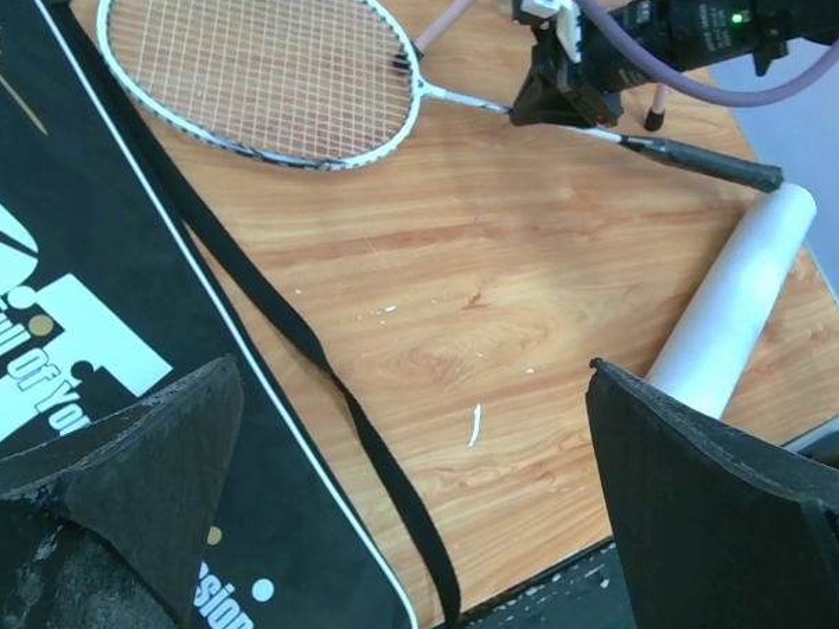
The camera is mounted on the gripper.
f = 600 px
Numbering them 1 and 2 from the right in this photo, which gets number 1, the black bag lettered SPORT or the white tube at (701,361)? the white tube
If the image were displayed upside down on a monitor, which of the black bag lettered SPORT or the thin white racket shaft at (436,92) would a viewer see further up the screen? the black bag lettered SPORT
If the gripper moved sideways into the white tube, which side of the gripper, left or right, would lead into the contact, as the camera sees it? right
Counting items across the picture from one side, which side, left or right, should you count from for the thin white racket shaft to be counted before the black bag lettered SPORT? right
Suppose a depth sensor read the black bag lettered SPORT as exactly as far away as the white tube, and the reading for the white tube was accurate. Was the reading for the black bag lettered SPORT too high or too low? too high
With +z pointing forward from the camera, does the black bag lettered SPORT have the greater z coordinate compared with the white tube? no
